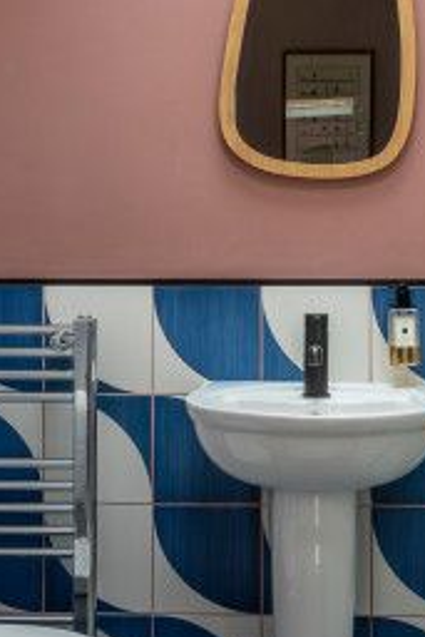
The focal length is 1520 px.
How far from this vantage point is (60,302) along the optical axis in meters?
3.18

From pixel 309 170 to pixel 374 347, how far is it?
39 centimetres

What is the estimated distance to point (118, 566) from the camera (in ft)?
10.5

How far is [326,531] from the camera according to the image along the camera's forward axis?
290 centimetres

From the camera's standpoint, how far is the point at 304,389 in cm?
302

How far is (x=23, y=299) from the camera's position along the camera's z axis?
3180 mm

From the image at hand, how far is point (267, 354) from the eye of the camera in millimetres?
3151

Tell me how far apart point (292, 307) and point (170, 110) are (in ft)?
1.57

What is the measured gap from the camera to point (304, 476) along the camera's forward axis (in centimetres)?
277

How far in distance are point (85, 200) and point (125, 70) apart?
0.92 feet

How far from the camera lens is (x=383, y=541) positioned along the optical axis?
3.16 m

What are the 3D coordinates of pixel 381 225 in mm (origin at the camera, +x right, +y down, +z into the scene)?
(349, -192, 3127)

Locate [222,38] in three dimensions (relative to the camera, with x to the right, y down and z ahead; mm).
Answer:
(20, -578, 3122)

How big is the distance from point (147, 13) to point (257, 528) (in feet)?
3.56

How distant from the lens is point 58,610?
3.24 m

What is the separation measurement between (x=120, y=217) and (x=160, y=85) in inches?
11.2

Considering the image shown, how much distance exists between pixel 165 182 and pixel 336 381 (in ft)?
1.77

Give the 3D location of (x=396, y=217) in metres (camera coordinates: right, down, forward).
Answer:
(0.38, -0.21, 3.12)
